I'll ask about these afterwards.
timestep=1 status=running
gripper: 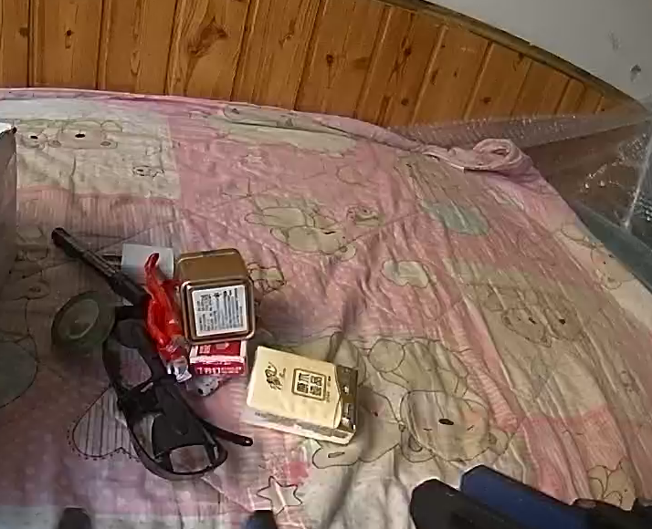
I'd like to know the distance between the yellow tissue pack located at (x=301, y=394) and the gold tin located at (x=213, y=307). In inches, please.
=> 3.1 in.
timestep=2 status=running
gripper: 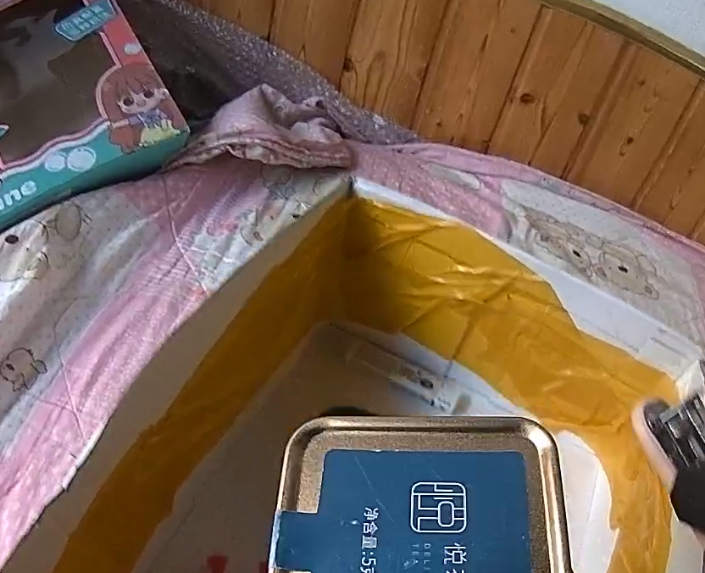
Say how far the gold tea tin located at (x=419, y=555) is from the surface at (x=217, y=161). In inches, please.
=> 16.9 in.
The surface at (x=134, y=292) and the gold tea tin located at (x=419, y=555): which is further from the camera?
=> The surface at (x=134, y=292).
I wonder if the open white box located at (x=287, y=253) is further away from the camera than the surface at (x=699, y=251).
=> No.
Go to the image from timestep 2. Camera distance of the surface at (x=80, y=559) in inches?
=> 6.3 in.
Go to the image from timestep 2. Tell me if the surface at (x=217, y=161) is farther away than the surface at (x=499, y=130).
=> No.
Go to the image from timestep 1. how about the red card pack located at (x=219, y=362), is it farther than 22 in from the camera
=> No.
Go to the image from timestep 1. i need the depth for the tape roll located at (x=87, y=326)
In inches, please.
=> 13.6 in.
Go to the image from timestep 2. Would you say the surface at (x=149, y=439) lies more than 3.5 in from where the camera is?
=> Yes.
